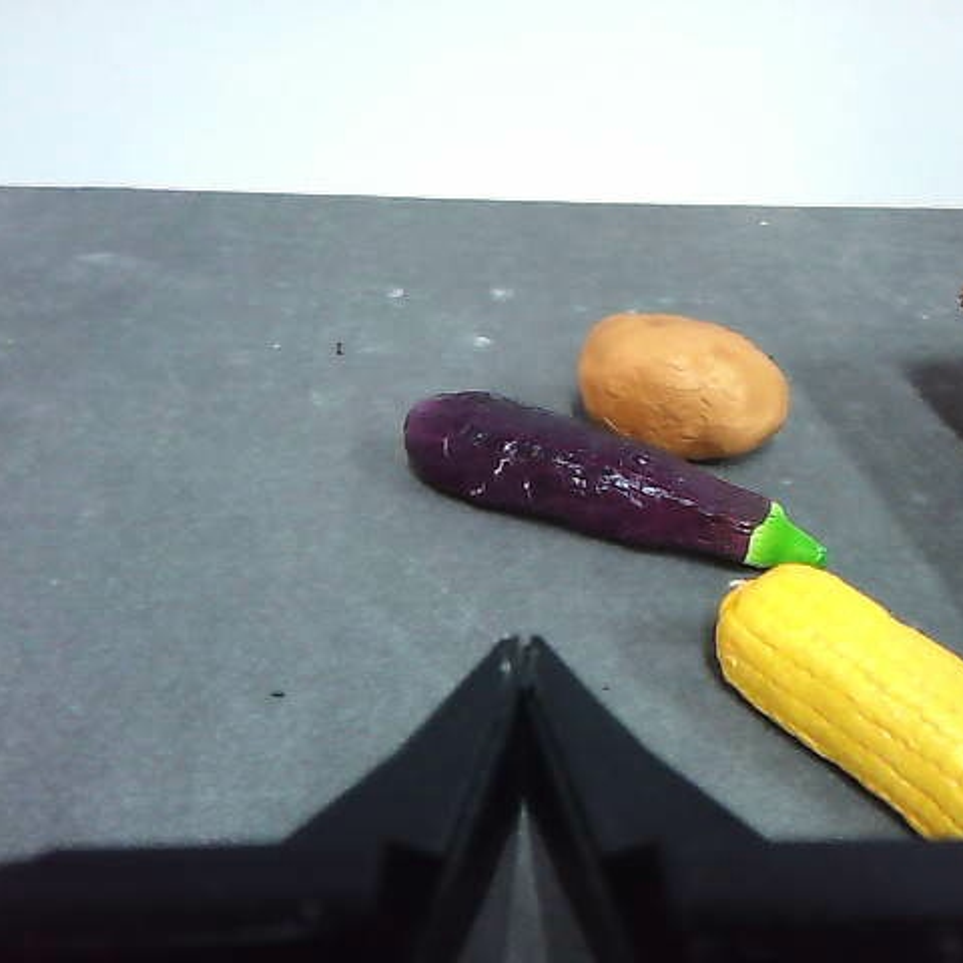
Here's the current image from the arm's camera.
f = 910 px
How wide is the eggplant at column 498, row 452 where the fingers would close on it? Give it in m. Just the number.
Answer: 0.039
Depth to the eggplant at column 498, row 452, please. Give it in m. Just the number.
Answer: 0.347
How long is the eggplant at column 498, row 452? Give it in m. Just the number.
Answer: 0.169
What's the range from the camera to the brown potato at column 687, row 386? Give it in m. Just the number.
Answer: 0.375
